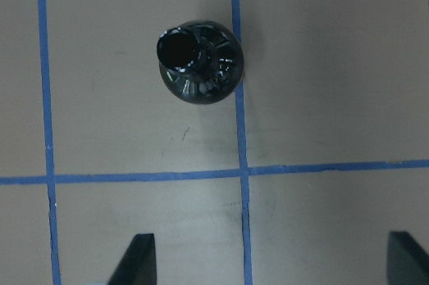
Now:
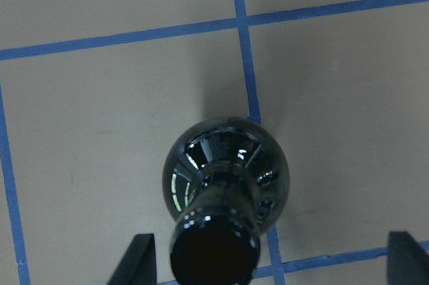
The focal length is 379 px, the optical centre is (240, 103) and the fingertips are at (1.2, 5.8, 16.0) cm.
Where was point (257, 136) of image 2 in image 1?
[228, 36]
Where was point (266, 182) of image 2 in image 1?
[225, 64]
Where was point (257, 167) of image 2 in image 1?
[223, 53]
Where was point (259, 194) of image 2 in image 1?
[217, 66]
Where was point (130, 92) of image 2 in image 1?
[143, 24]
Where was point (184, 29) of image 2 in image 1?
out of view
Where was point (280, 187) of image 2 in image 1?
[235, 74]
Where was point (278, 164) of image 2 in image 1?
[238, 56]
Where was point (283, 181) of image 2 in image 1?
[238, 71]
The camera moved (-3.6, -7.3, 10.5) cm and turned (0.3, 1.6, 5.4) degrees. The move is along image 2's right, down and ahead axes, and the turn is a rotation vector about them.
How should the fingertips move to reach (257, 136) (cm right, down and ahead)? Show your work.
Match in image 1: (228, 36)
Lens distortion: small
With the camera's turn undone = (228, 36) rotated by (-0.3, -1.6, -5.4) degrees = (211, 40)
Parallax in y = 40 − 136 = -96 px
Pixels from centre = 40 − 103 = -63 px
Depth = (focal length × move down − pixels from centre × move ahead) ÷ parallax = (379 × (-7.3) − (-63) × 10.5) ÷ (-96) = (-2766.7 − (-661.5)) ÷ (-96) = -2105.2 ÷ (-96) = 21.9 cm
Right of the camera = (x − centre x) × depth ÷ focal length = (257 − 240) × 21.9 ÷ 379 = 1.0 cm
Down from the camera = (y − centre y) × depth ÷ focal length = (136 − 103) × 21.9 ÷ 379 = 1.9 cm
Offset = (right, down, depth) − fingertips = (1.0, 1.9, 21.9) − (1.2, 5.8, 16.0) = (-0.2, -3.9, 5.9) cm
Would closing now pinch that exact spot? no
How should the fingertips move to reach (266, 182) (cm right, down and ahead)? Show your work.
Match in image 1: (225, 64)
Lens distortion: small
With the camera's turn undone = (225, 64) rotated by (-0.3, -1.6, -5.4) degrees = (211, 68)
Parallax in y = 68 − 182 = -114 px
Pixels from centre = 68 − 103 = -35 px
Depth = (focal length × move down − pixels from centre × move ahead) ÷ parallax = (379 × (-7.3) − (-35) × 10.5) ÷ (-114) = (-2766.7 − (-367.5)) ÷ (-114) = -2399.2 ÷ (-114) = 21.0 cm
Right of the camera = (x − centre x) × depth ÷ focal length = (266 − 240) × 21.0 ÷ 379 = 1.4 cm
Down from the camera = (y − centre y) × depth ÷ focal length = (182 − 103) × 21.0 ÷ 379 = 4.4 cm
Offset = (right, down, depth) − fingertips = (1.4, 4.4, 21.0) − (1.2, 5.8, 16.0) = (0.2, -1.4, 5.0) cm
Would closing now pinch that exact spot? no
